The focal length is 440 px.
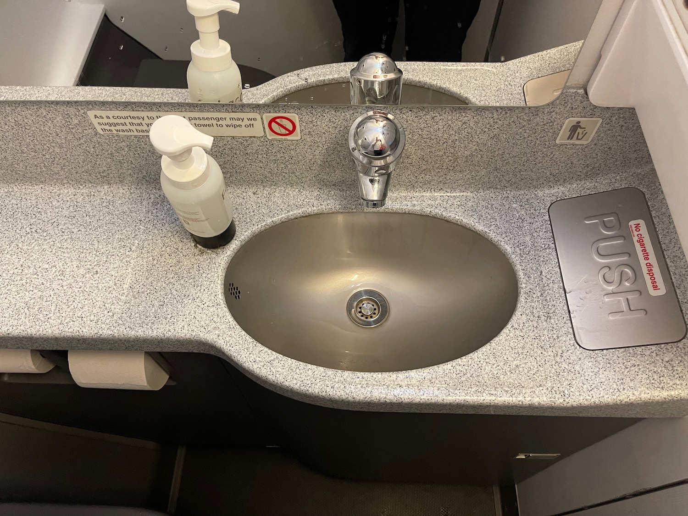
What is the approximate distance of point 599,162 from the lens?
2.23ft

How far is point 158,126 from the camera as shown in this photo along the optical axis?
52 centimetres

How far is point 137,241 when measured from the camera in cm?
69

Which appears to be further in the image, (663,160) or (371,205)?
(371,205)

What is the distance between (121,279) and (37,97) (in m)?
0.29

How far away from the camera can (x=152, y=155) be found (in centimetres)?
71

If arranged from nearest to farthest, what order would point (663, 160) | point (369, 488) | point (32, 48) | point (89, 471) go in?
point (663, 160), point (32, 48), point (89, 471), point (369, 488)

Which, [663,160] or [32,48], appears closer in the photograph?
[663,160]

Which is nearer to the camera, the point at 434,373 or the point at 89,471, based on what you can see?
the point at 434,373

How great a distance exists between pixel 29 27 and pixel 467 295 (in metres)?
0.75

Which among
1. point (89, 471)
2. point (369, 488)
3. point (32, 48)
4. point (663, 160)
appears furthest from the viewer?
point (369, 488)

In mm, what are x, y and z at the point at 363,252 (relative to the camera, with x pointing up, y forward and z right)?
(11, 789, 36)

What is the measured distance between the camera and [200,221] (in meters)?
0.60

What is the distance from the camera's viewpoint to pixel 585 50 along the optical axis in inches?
22.6

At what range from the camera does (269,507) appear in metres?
1.22

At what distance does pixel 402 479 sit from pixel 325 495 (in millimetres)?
240

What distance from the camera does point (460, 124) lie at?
652mm

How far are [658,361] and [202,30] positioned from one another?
2.28ft

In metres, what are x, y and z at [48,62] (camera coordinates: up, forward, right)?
(0.28, 0.63, -0.42)

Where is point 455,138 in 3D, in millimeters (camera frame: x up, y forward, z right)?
(181, 669, 169)

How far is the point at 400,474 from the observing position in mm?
1062

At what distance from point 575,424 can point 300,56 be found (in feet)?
2.16

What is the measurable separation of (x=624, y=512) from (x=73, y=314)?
914mm
